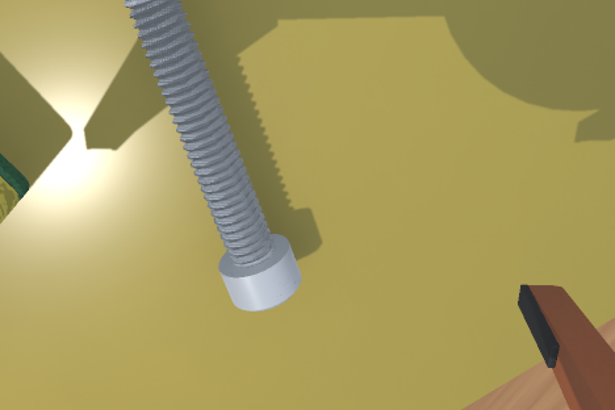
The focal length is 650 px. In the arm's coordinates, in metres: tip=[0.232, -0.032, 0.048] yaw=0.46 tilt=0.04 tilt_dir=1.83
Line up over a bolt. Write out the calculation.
Bolt: at (214, 155)
Spot straight below the gripper: (261, 200)
Error right in the picture ≈ -0.010 m
Error up in the picture ≈ 0.018 m
Picture right, in the arm's axes = (cos(yaw), sin(yaw)) = (cos(0.46), sin(0.46)) = (0.896, 0.444)
Picture up, in the arm's axes = (-sin(yaw), cos(yaw)) = (-0.444, 0.896)
Move = error right × picture right + error up × picture up = -0.010 × (0.896, 0.444) + 0.018 × (-0.444, 0.896) = (-0.017, 0.012) m
Goal = tip + move = (0.232, -0.032) + (-0.017, 0.012) = (0.215, -0.020) m
Distance to move = √((-0.017)² + 0.012²) = 0.021 m
Lined up already (within 0.02 m)? 0.021 ≥ 0.02, so no
